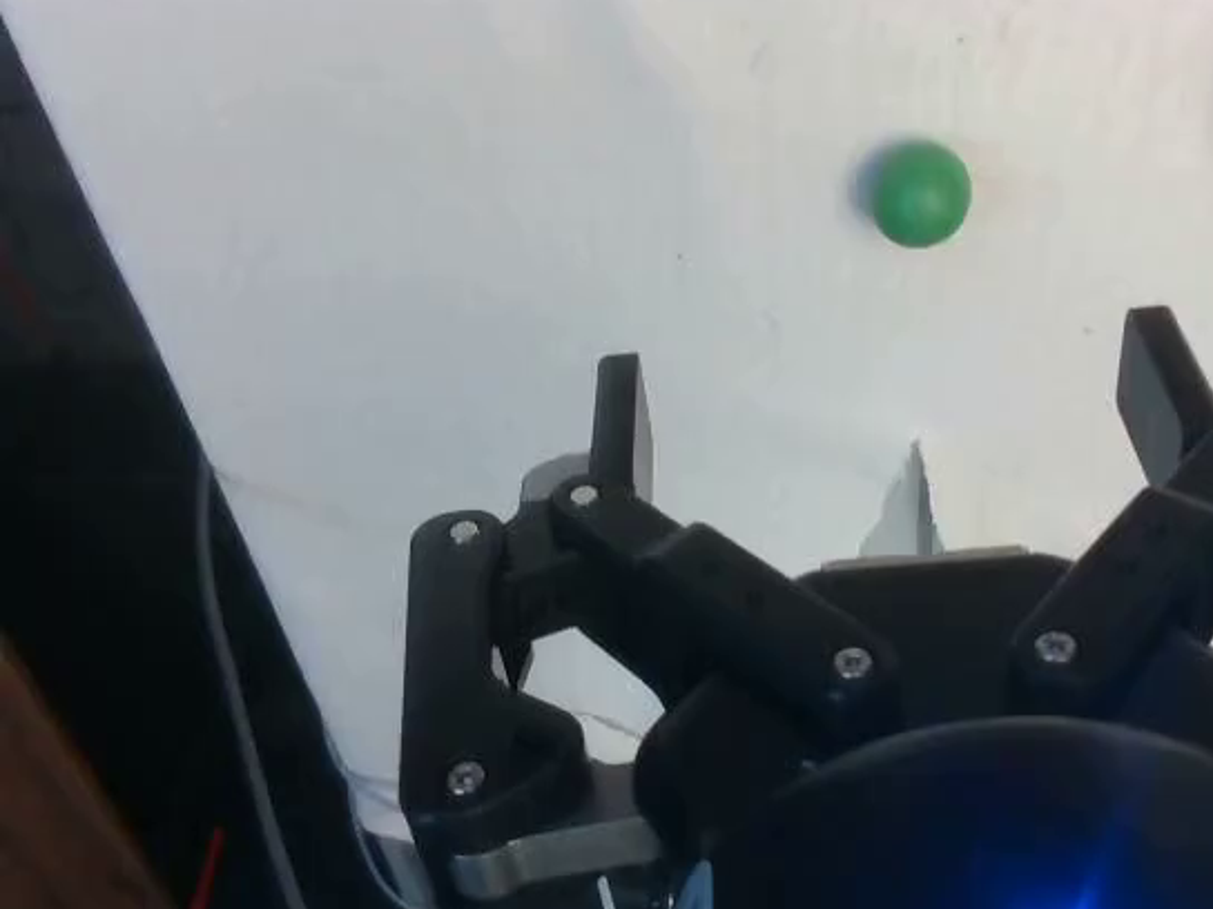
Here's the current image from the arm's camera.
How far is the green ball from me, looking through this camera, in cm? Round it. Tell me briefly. Maybe 55 centimeters.
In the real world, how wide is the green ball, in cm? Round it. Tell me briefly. Approximately 4 centimeters.
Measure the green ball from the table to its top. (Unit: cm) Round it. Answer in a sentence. Its top is 4 centimeters up.
